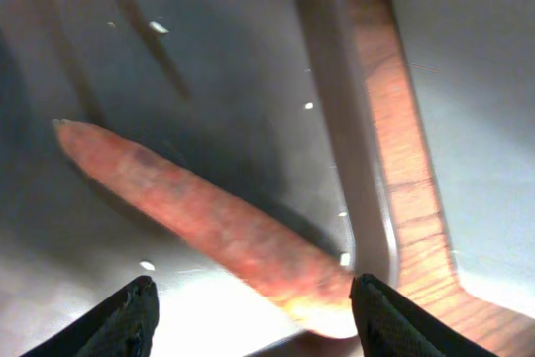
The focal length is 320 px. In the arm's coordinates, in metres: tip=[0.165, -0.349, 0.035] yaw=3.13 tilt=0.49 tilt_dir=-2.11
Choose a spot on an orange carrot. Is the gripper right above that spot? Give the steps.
Orange carrot: pixel (281, 266)
Spot straight below the gripper: (229, 264)
Gap right in the image ≈ 0.020 m
Gap up in the image ≈ -0.001 m
Image right, in the arm's axes = (cos(yaw), sin(yaw)) = (cos(3.13), sin(3.13)) = (-1.000, 0.012)
Image up, in the arm's axes = (-sin(yaw), cos(yaw)) = (-0.012, -1.000)
Move = gap right × image right + gap up × image up = 0.020 × (-1.000, 0.012) + (-0.001) × (-0.012, -1.000) = (-0.020, 0.001) m
New position = tip + move = (0.165, -0.349) + (-0.020, 0.001) = (0.145, -0.348) m
Length of the move = √((-0.020)² + 0.001²) = 0.02002 m
Lined up (within 0.02 m)? 0.02002 ≥ 0.02, so no
